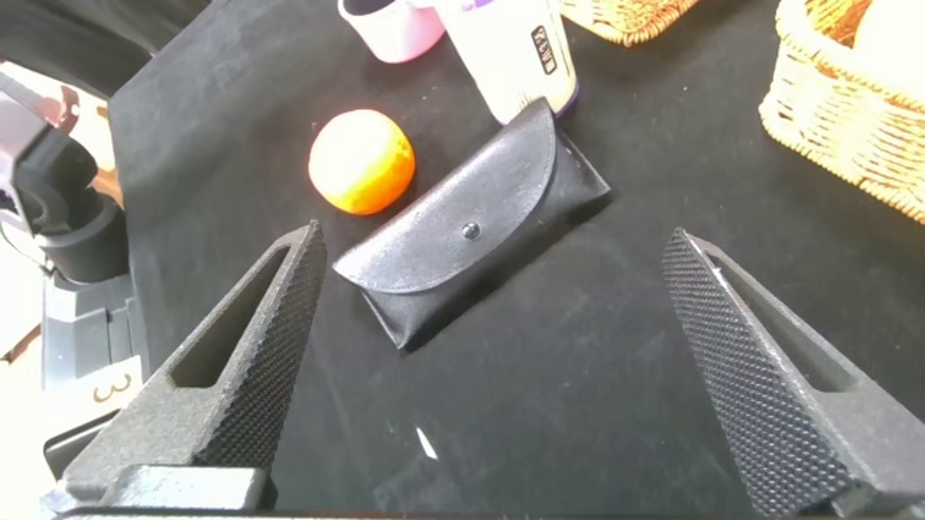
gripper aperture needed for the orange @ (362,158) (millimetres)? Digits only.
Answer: 71
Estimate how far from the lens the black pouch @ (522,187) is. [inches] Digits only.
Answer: 10.8
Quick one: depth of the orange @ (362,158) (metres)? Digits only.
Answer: 0.320
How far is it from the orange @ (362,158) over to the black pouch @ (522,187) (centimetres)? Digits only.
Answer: 11.6
